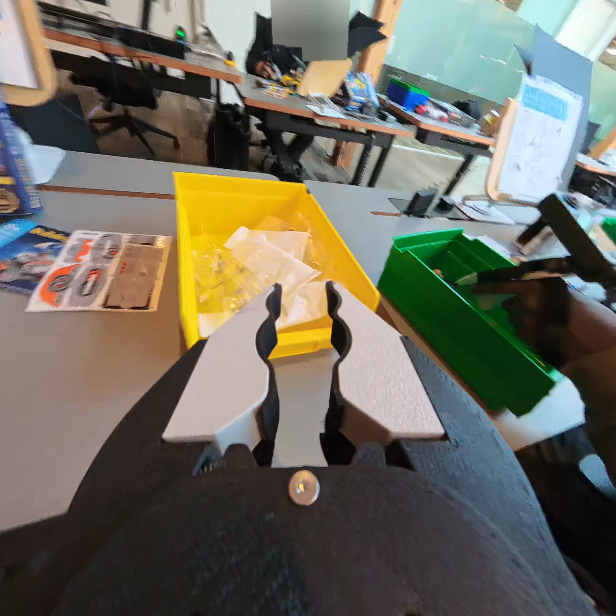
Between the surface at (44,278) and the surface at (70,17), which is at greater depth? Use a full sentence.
Seen from the camera, of the surface at (44,278) and the surface at (70,17) the further one is the surface at (70,17).
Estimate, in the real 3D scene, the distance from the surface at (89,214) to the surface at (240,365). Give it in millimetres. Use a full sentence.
The straight-line distance between the surface at (89,214) and the surface at (240,365) is 519mm.
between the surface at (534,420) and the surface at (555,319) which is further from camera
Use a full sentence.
Of the surface at (534,420) and the surface at (555,319), the camera is farther from the surface at (534,420).
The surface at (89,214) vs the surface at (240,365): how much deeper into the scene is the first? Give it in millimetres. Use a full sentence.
Subtracting the depth of the surface at (240,365) from that of the surface at (89,214) gives 348mm.
